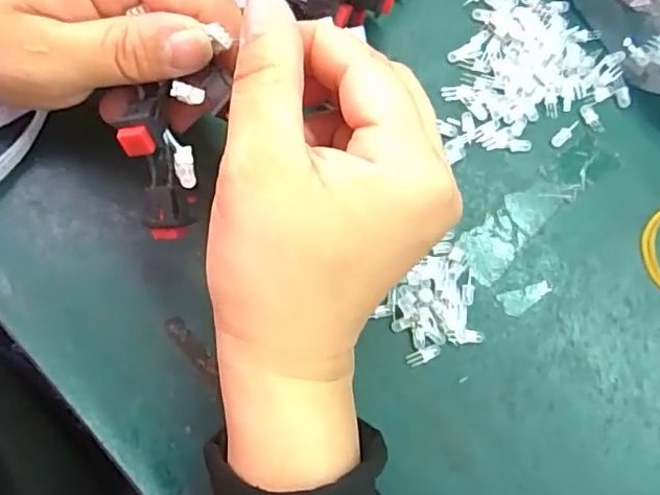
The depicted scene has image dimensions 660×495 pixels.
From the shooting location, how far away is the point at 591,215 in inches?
10.49

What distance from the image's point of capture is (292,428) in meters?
0.175

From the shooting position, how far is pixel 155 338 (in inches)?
10.12

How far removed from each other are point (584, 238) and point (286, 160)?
0.536 ft

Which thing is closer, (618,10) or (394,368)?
(394,368)

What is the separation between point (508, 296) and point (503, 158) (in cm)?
6.4

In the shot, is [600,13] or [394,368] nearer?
[394,368]

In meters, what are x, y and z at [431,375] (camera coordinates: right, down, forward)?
(0.044, 0.055, 0.252)

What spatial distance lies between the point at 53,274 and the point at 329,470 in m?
0.161

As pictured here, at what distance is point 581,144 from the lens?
272 millimetres

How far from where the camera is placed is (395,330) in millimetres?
255

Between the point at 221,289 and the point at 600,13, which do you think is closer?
the point at 221,289

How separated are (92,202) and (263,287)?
140 millimetres

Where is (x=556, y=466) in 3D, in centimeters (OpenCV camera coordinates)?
(9.6, 9.2, 24.7)

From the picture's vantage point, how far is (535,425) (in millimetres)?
249

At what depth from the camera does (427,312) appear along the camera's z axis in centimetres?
25.3

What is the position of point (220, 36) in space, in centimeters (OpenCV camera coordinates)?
(-3.6, -6.9, 19.3)

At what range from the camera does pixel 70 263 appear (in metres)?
0.265

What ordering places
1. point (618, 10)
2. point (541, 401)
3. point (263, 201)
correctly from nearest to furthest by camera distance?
1. point (263, 201)
2. point (541, 401)
3. point (618, 10)

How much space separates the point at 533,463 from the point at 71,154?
24.8 cm

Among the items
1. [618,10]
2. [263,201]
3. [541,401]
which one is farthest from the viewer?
[618,10]

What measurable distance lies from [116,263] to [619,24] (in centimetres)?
26.3

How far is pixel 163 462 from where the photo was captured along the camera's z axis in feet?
0.805
